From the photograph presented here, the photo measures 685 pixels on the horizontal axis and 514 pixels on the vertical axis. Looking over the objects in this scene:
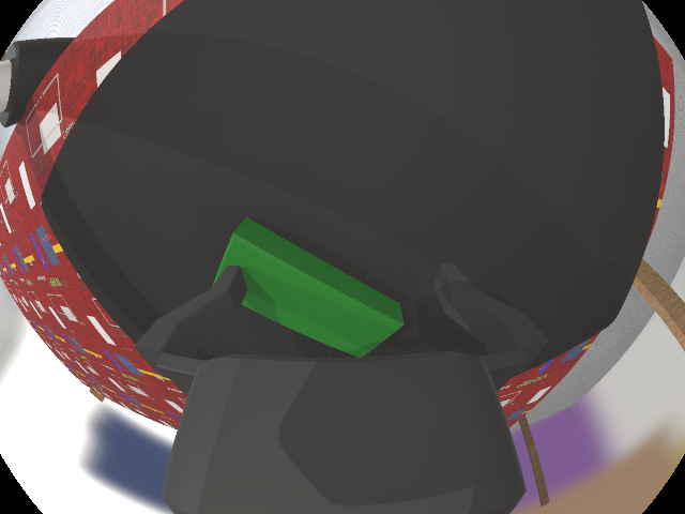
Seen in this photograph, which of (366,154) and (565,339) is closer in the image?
(366,154)

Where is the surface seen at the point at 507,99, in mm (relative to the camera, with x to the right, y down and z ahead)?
(77, -74, 80)

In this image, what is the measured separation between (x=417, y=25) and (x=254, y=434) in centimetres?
13.9

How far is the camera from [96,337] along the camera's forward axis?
218mm

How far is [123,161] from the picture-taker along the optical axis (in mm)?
97

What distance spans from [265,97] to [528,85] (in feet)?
0.41

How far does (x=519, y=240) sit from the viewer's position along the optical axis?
0.12 metres

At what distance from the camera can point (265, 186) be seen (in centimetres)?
10.9

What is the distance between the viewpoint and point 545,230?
11.5 centimetres

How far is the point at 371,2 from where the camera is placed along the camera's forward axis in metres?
0.06

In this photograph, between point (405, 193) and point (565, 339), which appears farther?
point (565, 339)

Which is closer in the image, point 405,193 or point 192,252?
point 405,193

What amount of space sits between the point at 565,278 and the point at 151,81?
298 millimetres

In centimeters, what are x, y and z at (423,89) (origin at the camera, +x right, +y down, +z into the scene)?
(3.4, -7.1, 8.3)

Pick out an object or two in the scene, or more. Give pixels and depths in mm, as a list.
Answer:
- block (309,292): 117 mm

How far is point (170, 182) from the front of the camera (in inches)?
4.19

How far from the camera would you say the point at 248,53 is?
7.4 cm

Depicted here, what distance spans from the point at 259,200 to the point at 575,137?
0.589ft
